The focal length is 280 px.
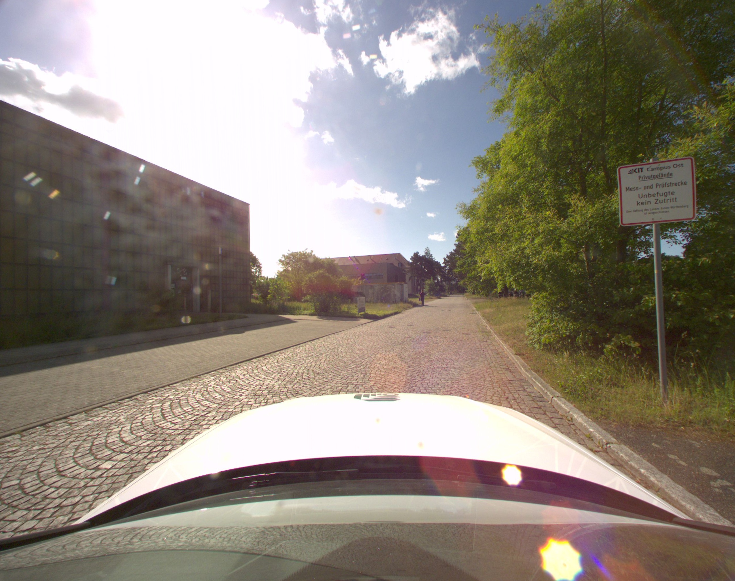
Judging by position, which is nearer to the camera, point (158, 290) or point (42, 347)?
point (42, 347)

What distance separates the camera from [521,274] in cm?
606

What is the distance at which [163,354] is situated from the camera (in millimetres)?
6827

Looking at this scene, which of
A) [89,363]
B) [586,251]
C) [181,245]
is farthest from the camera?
[181,245]

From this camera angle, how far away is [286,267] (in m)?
36.8

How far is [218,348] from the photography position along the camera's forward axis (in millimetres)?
7557

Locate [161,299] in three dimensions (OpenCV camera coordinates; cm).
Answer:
(-1226, 61, 1596)

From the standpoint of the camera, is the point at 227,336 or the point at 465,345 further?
the point at 227,336

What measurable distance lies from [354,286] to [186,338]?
24645mm

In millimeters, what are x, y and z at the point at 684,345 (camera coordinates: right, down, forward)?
(4890, 883, 4310)

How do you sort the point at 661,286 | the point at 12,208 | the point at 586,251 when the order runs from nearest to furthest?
the point at 661,286 → the point at 586,251 → the point at 12,208

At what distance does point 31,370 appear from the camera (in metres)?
5.40

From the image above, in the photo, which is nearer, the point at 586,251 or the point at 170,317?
the point at 586,251

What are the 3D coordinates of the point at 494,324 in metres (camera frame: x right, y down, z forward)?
(5.21, 1.49, 11.74)

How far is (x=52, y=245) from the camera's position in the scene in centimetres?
1393

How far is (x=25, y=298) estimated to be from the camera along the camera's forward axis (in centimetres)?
1301

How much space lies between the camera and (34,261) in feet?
43.8

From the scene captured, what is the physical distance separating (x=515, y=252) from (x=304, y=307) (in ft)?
59.7

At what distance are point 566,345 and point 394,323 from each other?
27.6ft

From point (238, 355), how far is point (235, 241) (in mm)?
21581

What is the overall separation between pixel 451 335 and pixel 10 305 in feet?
64.2

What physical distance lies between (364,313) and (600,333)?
13953mm

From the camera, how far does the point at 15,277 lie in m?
12.7
